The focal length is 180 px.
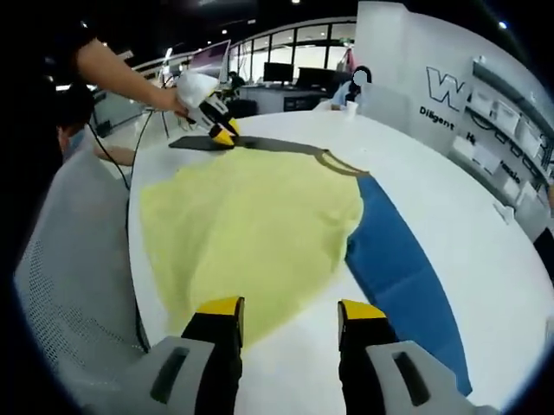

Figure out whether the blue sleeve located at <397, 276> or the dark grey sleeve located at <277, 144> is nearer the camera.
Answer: the blue sleeve
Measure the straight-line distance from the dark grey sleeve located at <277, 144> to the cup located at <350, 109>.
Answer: roughly 685 mm
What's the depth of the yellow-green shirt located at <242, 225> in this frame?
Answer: roughly 238 mm
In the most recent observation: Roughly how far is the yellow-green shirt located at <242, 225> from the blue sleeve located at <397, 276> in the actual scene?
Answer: roughly 213 mm
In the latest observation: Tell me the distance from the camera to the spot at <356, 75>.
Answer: roughly 1491 mm
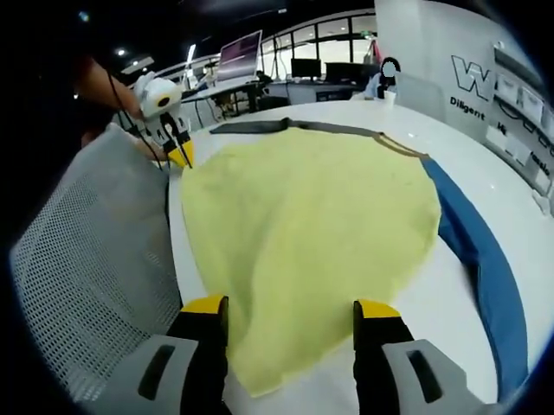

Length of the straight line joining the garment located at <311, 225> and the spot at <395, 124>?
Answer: roughly 523 mm
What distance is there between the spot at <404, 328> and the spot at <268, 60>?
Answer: roughly 6197 mm
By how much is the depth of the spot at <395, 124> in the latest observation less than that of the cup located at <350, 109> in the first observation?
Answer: 387 mm
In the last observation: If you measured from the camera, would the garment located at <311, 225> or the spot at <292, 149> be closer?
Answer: the garment located at <311, 225>
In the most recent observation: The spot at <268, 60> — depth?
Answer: roughly 4006 mm
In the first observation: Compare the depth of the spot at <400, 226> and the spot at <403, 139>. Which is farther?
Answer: the spot at <403, 139>
